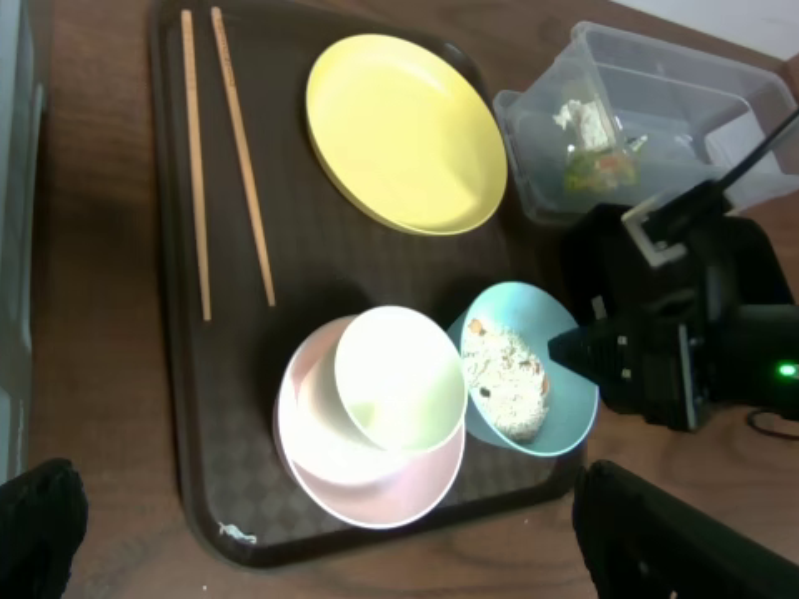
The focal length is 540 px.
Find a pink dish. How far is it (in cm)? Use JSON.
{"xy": [385, 501], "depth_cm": 30.8}
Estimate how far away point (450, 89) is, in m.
0.474
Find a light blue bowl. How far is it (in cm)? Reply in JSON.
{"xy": [515, 305], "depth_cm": 40.6}
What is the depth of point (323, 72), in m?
0.420
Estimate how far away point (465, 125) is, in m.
0.476
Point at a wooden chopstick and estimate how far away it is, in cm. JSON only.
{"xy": [252, 197], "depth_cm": 37.2}
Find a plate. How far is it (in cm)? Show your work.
Location: (405, 130)
Edges: (321, 54), (487, 220)
Apparent size = sqrt((487 - 321)**2 + (220 - 54)**2) = 235 px
Physical size ~ 18.6 cm
Depth = focal length * physical size / apparent size = 540 * 18.6 / 235 = 42.7 cm
